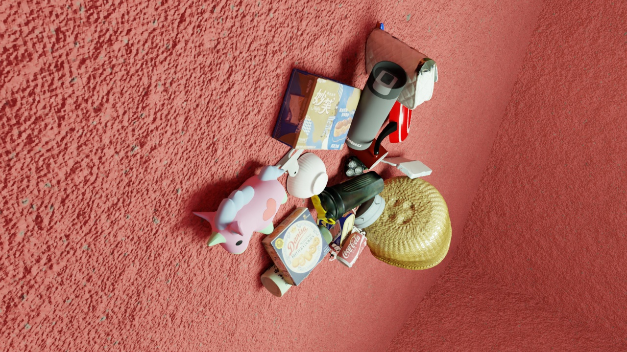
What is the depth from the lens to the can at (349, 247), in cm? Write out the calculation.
Edge pixels: (363, 232), (344, 264)
Physical size parallel to the image plane ≈ 10.7 cm
Size in the image = √((363 − 344)² + (264 − 232)²) = 37 px
Focal length ≈ 450 px
Distance = focal length × physical size ÷ size in the image = 450 × 10.7 ÷ 37 = 130.1 cm
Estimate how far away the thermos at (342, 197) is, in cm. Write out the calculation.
Edge pixels: (318, 217), (380, 176)
Physical size parallel to the image plane ≈ 20.9 cm
Size in the image = √((380 − 318)² + (217 − 176)²) = 74 px
Distance = focal length × physical size ÷ size in the image = 450 × 20.9 ÷ 74 = 127.1 cm
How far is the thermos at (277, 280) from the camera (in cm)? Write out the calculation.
Edge pixels: (267, 290), (327, 229)
Physical size parallel to the image plane ≈ 23.4 cm
Size in the image = √((327 − 267)² + (290 − 229)²) = 86 px
Distance = focal length × physical size ÷ size in the image = 450 × 23.4 ÷ 86 = 122.4 cm
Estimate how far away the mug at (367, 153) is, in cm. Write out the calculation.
Edge pixels: (351, 148), (370, 169)
Physical size parallel to the image plane ≈ 7.8 cm
Size in the image = √((370 − 351)² + (169 − 148)²) = 28 px
Distance = focal length × physical size ÷ size in the image = 450 × 7.8 ÷ 28 = 125.4 cm
